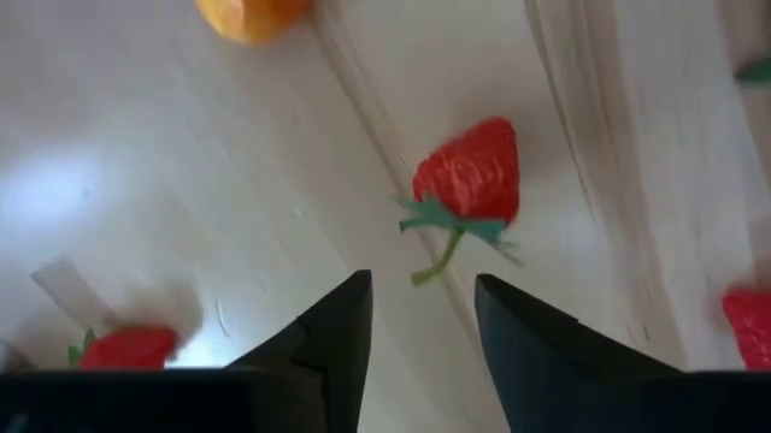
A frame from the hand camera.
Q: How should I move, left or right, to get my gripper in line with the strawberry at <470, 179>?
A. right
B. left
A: A. right
